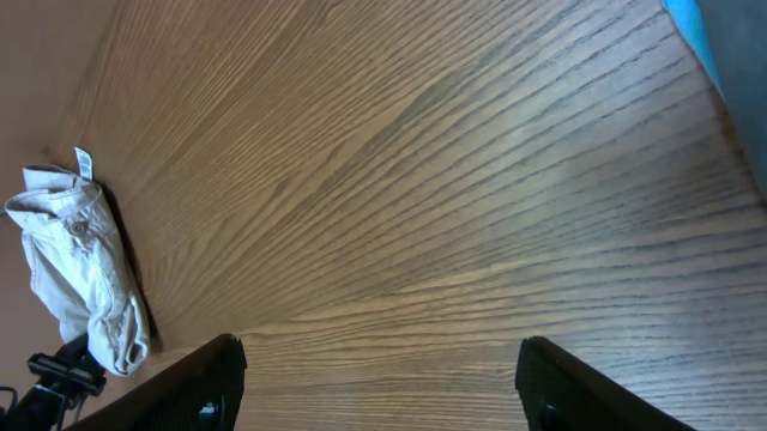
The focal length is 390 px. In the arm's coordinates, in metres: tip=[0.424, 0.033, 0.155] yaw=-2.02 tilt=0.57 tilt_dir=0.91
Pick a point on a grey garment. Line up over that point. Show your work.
Grey garment: at (747, 103)
Spot straight below the gripper: (529, 200)
Error right in the image ≈ 0.077 m
Error up in the image ≈ 0.058 m
Image right, in the arm's axes = (cos(yaw), sin(yaw)) = (cos(-2.02), sin(-2.02)) = (-0.434, -0.901)
Image up, in the arm's axes = (-sin(yaw), cos(yaw)) = (0.901, -0.434)
Move = error right × image right + error up × image up = 0.077 × (-0.434, -0.901) + 0.058 × (0.901, -0.434) = (0.019, -0.095) m
New position = tip + move = (0.424, 0.033) + (0.019, -0.095) = (0.443, -0.062) m
Length of the move = √(0.019² + (-0.095)²) = 0.097 m
Lined up before the move (within 0.02 m)? 0.097 ≥ 0.02, so no
